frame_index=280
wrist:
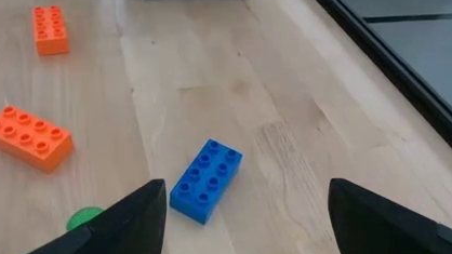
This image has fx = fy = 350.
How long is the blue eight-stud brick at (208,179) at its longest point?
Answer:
7 cm
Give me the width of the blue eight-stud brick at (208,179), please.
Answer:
3 cm
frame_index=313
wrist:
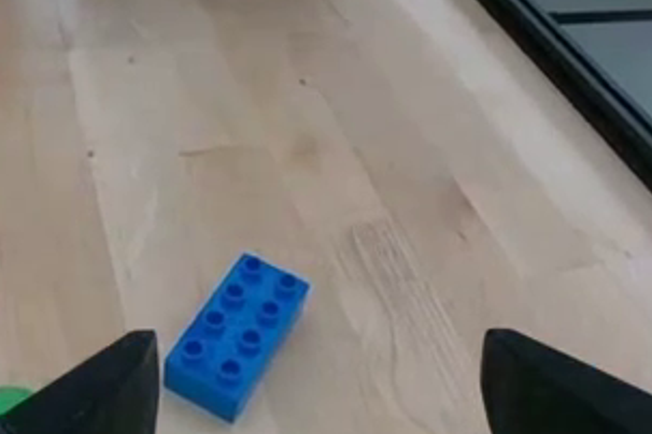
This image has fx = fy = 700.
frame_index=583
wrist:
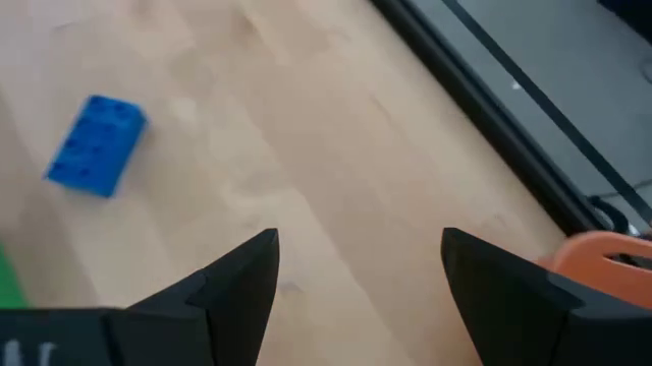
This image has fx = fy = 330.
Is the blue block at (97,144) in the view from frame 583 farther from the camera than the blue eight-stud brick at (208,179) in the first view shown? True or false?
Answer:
false
